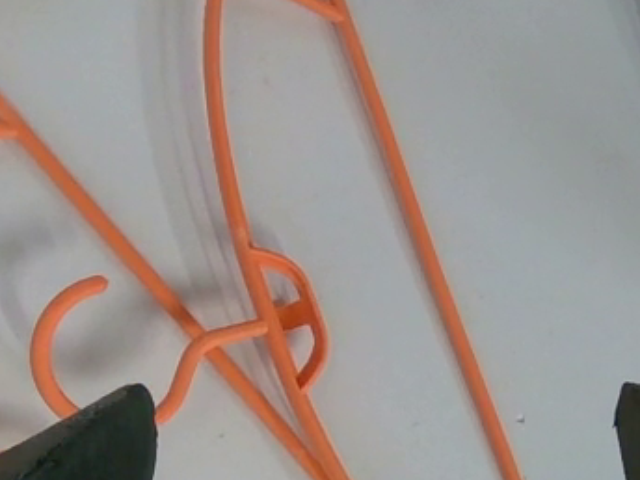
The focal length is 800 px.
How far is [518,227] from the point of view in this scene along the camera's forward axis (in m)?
0.397

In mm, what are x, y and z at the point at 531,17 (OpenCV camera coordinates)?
(113, -118, 426)

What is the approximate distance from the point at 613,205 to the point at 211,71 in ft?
0.720

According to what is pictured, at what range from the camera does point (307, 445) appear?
33.8 centimetres

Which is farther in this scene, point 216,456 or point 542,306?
point 542,306

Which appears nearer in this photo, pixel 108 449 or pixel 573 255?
pixel 108 449

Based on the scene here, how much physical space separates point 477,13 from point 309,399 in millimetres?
216

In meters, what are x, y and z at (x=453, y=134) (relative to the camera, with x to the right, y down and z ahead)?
(0.066, -0.051, 0.396)

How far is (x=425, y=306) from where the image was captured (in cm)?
37.1

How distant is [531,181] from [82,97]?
0.215 metres

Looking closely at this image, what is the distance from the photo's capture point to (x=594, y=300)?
0.403 m

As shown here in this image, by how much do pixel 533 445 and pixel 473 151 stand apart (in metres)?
0.148

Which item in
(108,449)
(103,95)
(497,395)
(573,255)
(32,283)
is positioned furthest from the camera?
(573,255)

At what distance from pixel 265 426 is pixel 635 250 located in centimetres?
22.2

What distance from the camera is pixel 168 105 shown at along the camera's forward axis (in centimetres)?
35.3

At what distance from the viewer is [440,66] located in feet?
1.317

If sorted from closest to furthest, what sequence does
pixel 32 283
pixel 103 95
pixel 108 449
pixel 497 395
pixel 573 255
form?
1. pixel 108 449
2. pixel 32 283
3. pixel 103 95
4. pixel 497 395
5. pixel 573 255

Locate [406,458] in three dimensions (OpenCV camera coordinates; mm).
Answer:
(39, 99, 352)

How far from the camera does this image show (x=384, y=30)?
39.6 cm

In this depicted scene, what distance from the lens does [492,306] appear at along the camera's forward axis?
0.383 metres

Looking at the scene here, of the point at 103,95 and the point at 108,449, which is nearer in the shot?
the point at 108,449

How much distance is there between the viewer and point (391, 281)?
14.48 inches

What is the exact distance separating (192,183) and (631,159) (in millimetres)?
239
